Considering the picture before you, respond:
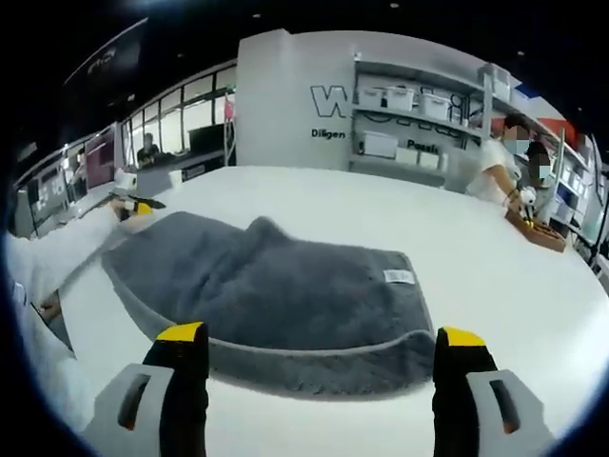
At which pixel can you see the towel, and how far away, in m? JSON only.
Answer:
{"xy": [275, 295], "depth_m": 0.270}

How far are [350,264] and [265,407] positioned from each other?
0.256 metres

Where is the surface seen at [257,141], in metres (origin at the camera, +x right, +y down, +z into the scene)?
(-0.841, -1.402, 2.601)

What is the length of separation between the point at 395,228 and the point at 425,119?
5.845ft

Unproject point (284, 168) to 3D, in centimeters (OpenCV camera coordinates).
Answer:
(-16.9, -38.5, 107.2)

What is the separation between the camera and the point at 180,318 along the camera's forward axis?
212mm

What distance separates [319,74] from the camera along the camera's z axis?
2020 millimetres

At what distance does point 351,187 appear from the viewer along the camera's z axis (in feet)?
2.565

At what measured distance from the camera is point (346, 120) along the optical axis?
227.7 centimetres

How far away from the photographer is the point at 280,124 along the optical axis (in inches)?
96.70

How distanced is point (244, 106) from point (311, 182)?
2468 millimetres

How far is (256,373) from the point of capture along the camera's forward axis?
0.170m

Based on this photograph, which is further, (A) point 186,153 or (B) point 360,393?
(A) point 186,153

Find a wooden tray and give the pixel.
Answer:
(539, 234)

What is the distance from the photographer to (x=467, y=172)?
1109 mm

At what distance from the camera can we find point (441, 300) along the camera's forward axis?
266 mm

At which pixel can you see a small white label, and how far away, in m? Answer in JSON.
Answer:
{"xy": [398, 276], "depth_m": 0.314}

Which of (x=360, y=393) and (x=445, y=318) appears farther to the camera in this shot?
(x=445, y=318)

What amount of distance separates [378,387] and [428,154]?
7.876 feet

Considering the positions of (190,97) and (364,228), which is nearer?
(364,228)
